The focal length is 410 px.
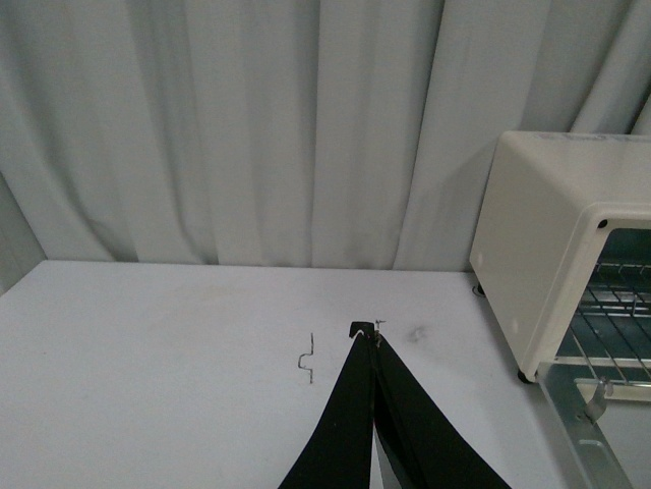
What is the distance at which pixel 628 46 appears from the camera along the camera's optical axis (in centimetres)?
39.8

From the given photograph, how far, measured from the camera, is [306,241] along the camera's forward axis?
1.776 feet

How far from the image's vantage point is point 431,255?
549mm

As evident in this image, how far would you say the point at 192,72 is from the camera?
1.363 feet

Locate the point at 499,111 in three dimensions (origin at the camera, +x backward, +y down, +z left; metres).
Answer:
(-0.435, -0.149, -0.188)

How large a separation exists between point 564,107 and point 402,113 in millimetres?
184

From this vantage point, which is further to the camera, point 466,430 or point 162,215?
point 162,215

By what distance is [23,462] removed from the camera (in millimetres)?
333

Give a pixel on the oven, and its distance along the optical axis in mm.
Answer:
(554, 256), 326 mm

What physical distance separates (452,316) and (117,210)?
17.58 inches

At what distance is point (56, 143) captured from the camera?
1.543ft

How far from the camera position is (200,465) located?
13.14 inches

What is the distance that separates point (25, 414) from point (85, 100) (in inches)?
12.77

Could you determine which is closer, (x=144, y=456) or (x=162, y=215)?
(x=144, y=456)

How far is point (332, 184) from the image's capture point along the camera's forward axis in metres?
0.48

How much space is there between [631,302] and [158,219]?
0.57 metres

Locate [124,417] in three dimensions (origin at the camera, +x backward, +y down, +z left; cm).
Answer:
(-37.0, 15.3, 18.4)
